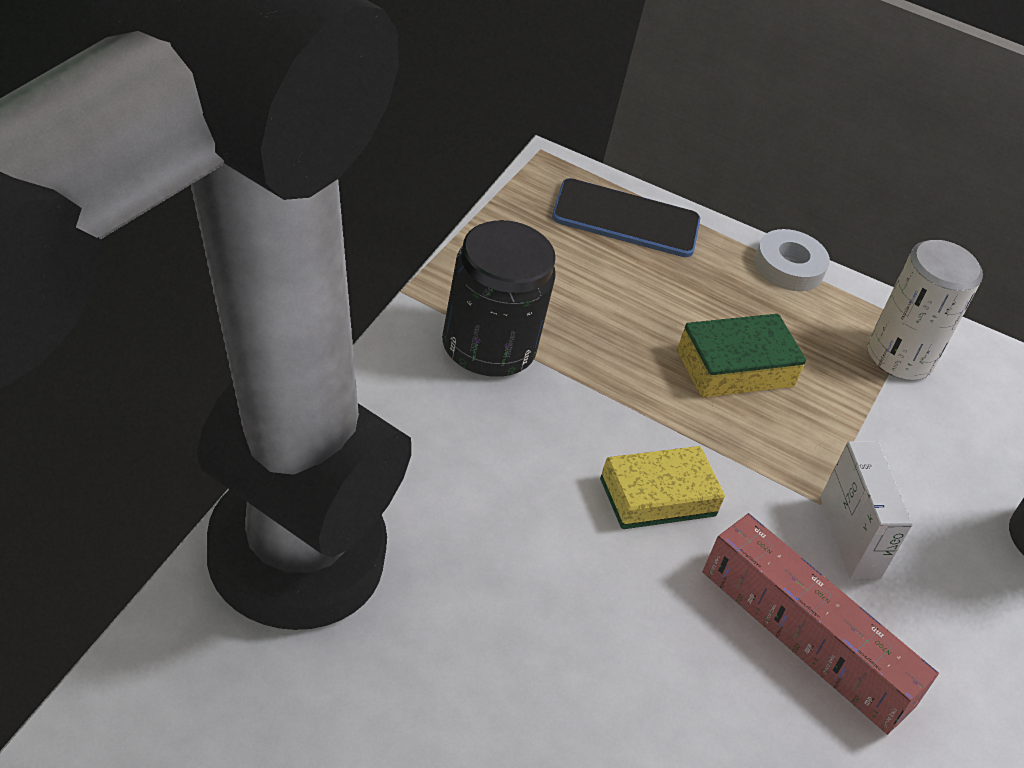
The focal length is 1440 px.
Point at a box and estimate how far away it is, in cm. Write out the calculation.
Position in the image: (865, 510)
Opposite edges: (844, 450), (886, 567)
Size in the image = sqrt((886 - 844)**2 + (567 - 450)**2) = 124 px
True size ~ 10.0 cm
Distance from the camera = focal length * true size / size in the image = 1440 * 10.0 / 124 = 116.1 cm
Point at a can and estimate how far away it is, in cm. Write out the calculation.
Position in the image: (924, 309)
Opposite edges: (892, 374), (956, 245)
Size in the image = sqrt((956 - 892)**2 + (374 - 245)**2) = 144 px
True size ~ 13.1 cm
Distance from the camera = focal length * true size / size in the image = 1440 * 13.1 / 144 = 131.0 cm
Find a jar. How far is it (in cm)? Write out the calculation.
Position in the image: (499, 298)
Opposite edges: (484, 374), (514, 222)
Size in the image = sqrt((514 - 484)**2 + (374 - 222)**2) = 155 px
True size ~ 13.3 cm
Distance from the camera = focal length * true size / size in the image = 1440 * 13.3 / 155 = 123.6 cm
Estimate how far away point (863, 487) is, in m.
1.139
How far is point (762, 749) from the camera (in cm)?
103.8
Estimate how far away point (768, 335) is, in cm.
129.8
